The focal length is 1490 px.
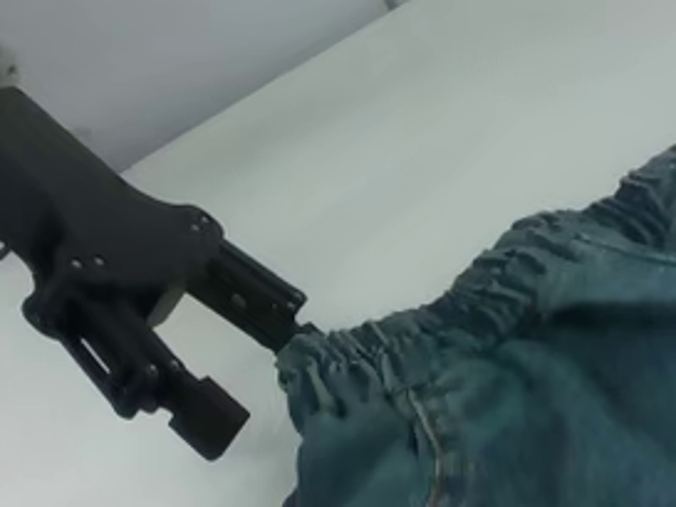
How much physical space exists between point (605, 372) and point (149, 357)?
0.448 feet

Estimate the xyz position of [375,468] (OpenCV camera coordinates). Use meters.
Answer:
(0.011, 0.064, 0.445)

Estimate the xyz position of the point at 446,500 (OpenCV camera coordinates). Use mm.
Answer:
(31, 70, 424)

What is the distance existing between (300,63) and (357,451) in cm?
41.8

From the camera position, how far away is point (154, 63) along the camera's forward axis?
0.81 meters

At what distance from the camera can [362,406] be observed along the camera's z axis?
464 millimetres

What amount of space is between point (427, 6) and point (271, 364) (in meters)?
0.32

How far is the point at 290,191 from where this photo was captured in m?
0.69

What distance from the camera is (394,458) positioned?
0.44 meters

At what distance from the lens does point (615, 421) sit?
0.43 meters

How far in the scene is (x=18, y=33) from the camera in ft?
2.53

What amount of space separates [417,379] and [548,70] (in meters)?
0.25

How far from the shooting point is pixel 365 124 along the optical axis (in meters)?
0.72

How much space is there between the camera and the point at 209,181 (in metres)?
0.75

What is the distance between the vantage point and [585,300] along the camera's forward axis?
464 millimetres

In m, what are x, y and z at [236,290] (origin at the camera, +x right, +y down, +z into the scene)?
(-0.034, 0.012, 0.499)
